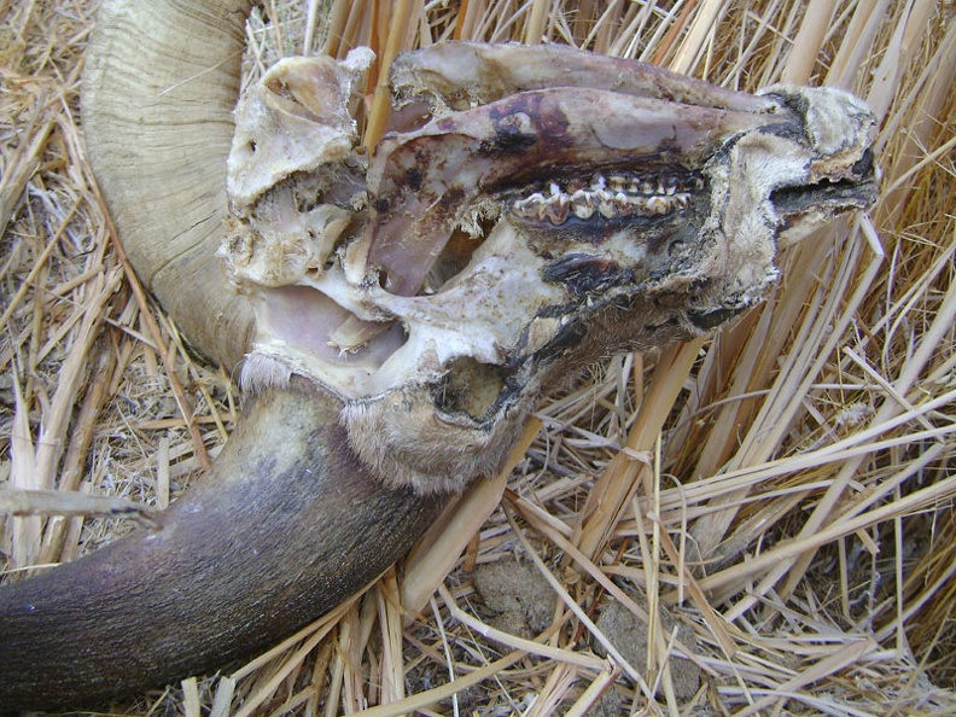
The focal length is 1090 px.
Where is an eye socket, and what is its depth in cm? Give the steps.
Location: (471, 389)
Edges: (435, 397), (506, 382)
Apparent size = sqrt((506 - 435)^2 + (397 - 382)^2) = 73 px
True size: about 3.0 cm
Depth = focal length * true size / apparent size = 1090 * 3.0 / 73 = 44.8 cm
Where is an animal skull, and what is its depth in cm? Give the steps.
Location: (512, 232)
Edges: (242, 290), (869, 150)
Apparent size = sqrt((869 - 242)^2 + (290 - 150)^2) = 642 px
True size: about 26.4 cm
Depth = focal length * true size / apparent size = 1090 * 26.4 / 642 = 44.8 cm
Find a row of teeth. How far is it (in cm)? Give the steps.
Location: (606, 198)
Edges: (512, 208), (700, 186)
Apparent size = sqrt((700 - 512)^2 + (208 - 186)^2) = 189 px
True size: about 7.7 cm
Depth = focal length * true size / apparent size = 1090 * 7.7 / 189 = 44.4 cm
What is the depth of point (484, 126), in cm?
43.6
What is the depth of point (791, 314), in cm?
57.8
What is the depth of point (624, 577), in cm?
57.2
